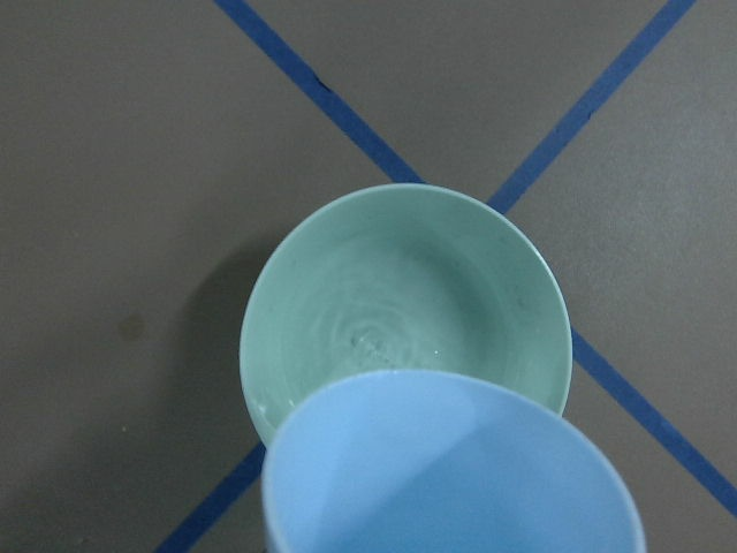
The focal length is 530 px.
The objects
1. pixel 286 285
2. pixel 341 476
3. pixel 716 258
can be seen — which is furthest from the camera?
pixel 716 258

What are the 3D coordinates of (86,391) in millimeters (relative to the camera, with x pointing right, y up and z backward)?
(-118, -49, -222)

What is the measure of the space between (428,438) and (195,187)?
0.148m

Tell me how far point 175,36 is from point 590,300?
0.722ft

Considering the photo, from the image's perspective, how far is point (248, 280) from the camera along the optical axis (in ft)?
0.756

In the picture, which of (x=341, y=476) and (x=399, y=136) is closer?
(x=341, y=476)

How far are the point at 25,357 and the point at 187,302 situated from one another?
0.070 metres

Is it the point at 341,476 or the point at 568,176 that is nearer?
the point at 341,476

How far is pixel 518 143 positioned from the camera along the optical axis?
24.4cm

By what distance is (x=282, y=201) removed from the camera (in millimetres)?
234

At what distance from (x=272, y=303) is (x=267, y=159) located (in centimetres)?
7.2

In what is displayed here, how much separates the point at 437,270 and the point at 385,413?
0.090 m

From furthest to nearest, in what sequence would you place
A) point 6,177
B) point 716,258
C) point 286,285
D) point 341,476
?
point 716,258, point 6,177, point 286,285, point 341,476

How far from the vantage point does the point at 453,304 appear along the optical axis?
0.755 feet

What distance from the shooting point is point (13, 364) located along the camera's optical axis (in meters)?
0.221

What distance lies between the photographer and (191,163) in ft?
0.761

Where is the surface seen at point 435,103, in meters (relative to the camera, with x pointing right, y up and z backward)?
(0.031, 0.078, -0.242)

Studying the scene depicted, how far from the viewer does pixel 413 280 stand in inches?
9.06

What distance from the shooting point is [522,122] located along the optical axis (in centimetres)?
24.5

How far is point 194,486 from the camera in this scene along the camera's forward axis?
0.732ft

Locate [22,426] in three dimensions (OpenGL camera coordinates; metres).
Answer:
(-0.144, -0.063, -0.220)

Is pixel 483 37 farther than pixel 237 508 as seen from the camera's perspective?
Yes

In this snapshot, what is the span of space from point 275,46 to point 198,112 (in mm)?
45
